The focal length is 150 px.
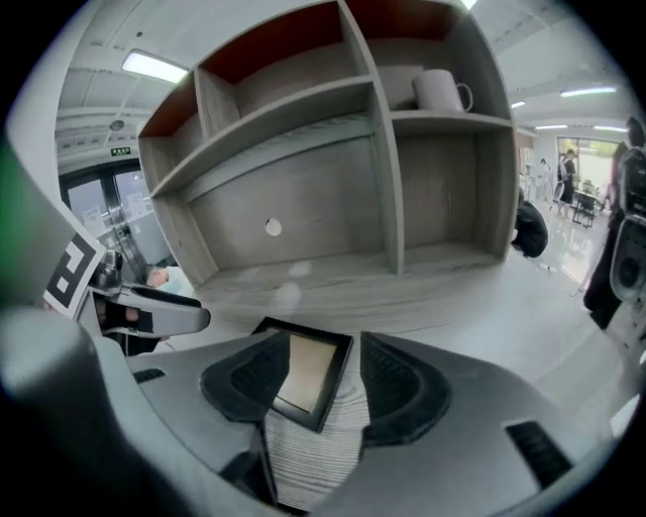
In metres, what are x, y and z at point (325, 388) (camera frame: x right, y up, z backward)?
(0.000, -0.144, -0.138)

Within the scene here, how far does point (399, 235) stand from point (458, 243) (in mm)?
233

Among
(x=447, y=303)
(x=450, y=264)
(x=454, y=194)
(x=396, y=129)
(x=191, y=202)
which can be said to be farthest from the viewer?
(x=191, y=202)

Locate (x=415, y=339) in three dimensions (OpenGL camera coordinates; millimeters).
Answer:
(112, -103, -161)

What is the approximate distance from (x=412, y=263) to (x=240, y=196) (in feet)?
1.554

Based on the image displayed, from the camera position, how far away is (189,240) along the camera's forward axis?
16.55 inches

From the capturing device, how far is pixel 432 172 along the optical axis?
28.2 cm

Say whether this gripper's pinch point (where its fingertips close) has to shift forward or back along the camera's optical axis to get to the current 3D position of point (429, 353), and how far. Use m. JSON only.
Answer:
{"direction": "back", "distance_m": 0.052}

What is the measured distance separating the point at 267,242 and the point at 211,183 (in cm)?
25.2

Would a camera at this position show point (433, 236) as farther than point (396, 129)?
Yes

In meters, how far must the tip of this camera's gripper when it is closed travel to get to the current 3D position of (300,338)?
0.118

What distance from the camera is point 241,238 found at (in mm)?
453

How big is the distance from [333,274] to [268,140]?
34.5 centimetres

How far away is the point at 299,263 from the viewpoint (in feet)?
1.405

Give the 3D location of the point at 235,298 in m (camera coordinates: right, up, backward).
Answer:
(-0.220, -0.100, -0.335)

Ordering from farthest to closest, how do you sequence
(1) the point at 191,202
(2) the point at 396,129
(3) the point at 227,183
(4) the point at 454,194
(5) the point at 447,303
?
1. (1) the point at 191,202
2. (3) the point at 227,183
3. (4) the point at 454,194
4. (2) the point at 396,129
5. (5) the point at 447,303

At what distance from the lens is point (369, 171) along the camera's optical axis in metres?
0.309

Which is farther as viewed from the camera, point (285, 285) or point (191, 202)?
point (191, 202)

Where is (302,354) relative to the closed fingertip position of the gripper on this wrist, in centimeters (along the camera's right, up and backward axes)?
(-2.4, -7.6, -7.4)

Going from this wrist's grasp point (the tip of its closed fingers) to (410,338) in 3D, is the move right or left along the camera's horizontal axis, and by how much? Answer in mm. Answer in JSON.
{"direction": "right", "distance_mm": 113}

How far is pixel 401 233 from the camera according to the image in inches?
9.37

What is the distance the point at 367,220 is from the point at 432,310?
24.7cm

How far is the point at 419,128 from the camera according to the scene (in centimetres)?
21.0

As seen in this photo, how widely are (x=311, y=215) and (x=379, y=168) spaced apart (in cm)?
19.6

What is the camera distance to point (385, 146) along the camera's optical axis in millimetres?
198

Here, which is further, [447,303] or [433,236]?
[433,236]

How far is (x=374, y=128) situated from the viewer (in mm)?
222
